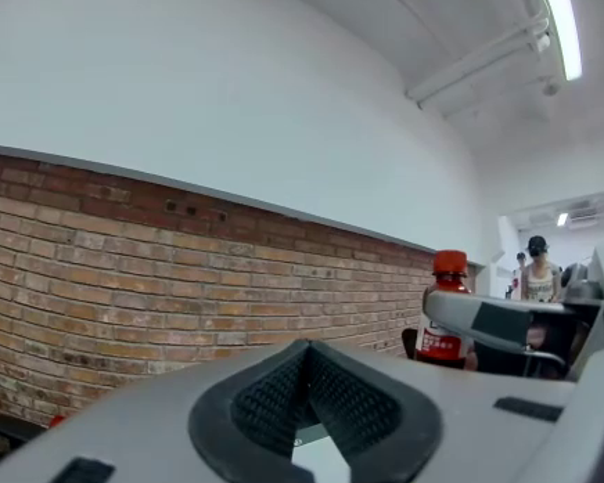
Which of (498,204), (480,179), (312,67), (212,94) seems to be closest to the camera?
(212,94)

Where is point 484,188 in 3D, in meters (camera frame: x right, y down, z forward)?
(2.611, -0.752, 2.376)

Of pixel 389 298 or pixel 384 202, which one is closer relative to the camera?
pixel 384 202

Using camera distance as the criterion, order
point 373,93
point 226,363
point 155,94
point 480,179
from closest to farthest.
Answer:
point 226,363
point 155,94
point 373,93
point 480,179

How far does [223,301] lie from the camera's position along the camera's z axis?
0.75 metres

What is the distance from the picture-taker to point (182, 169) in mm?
597

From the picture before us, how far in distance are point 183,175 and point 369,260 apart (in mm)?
1009

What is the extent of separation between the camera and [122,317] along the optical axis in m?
0.56

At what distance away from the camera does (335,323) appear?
100.2 cm

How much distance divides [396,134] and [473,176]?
6.368ft

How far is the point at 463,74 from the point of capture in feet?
4.05

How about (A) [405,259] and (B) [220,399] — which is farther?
(A) [405,259]

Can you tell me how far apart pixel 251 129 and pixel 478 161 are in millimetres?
3442

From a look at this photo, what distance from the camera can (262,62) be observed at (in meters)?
0.80

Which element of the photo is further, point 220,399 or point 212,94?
point 212,94

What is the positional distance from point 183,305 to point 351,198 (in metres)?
0.84

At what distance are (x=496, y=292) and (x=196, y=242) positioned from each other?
3354 millimetres

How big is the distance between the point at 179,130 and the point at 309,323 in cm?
93.2

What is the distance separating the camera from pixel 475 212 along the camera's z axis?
212.3cm

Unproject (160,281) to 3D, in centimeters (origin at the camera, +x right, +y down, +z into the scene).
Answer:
(-49.4, 14.1, 64.6)

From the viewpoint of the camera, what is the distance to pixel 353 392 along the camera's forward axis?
0.07 metres

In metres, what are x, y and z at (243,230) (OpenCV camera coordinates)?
(-0.236, -0.044, 0.822)

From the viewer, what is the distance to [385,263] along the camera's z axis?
124.7 cm
